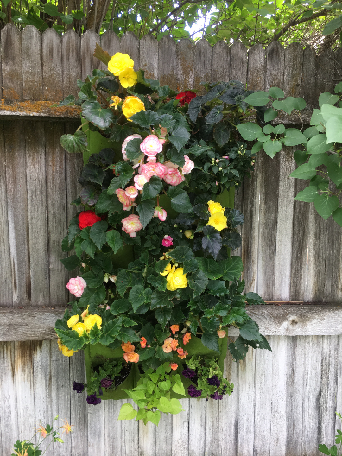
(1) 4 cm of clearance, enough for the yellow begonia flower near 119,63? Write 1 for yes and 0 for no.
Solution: 0
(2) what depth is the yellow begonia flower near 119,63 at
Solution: 148.3 cm
